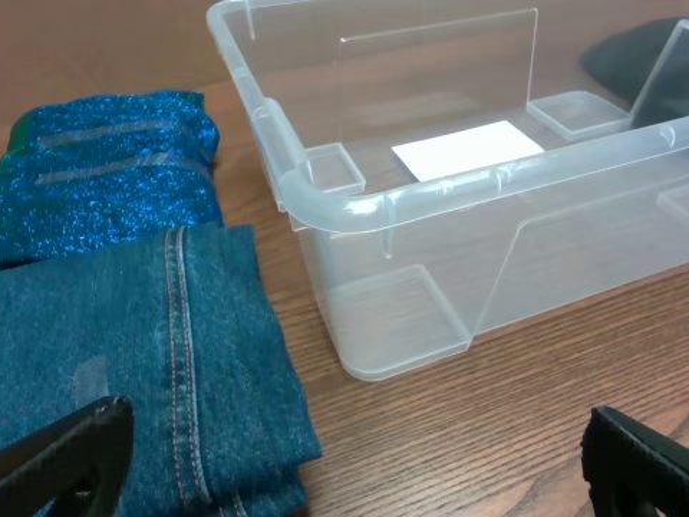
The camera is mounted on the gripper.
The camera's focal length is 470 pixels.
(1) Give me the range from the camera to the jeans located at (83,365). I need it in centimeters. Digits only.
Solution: 20.8
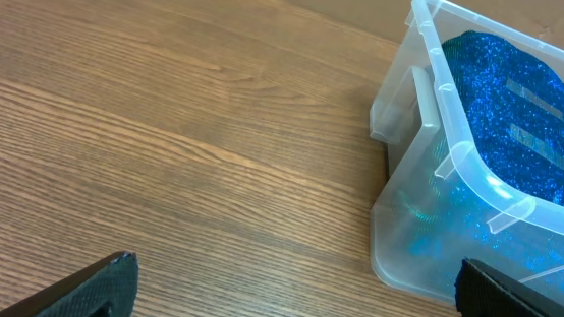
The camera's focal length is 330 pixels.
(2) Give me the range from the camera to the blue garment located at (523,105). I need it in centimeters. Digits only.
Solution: 24.6
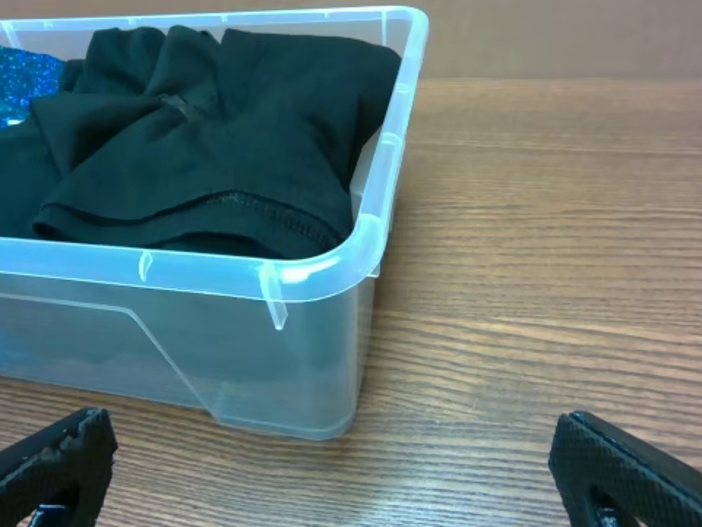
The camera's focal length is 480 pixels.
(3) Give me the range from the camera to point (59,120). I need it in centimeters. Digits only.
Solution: 19.4
